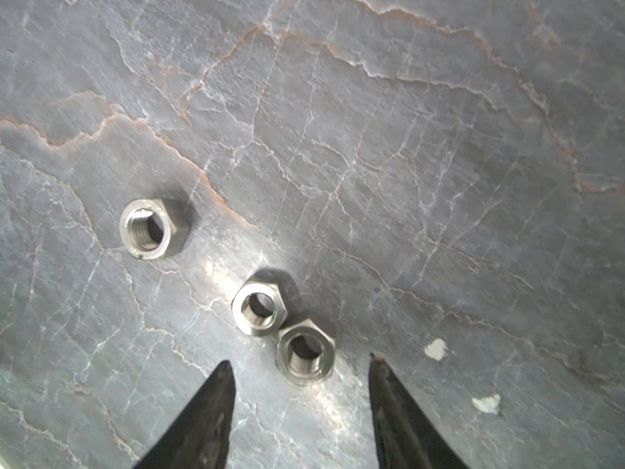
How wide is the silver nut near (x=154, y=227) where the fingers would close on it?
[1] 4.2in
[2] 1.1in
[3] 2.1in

[2]

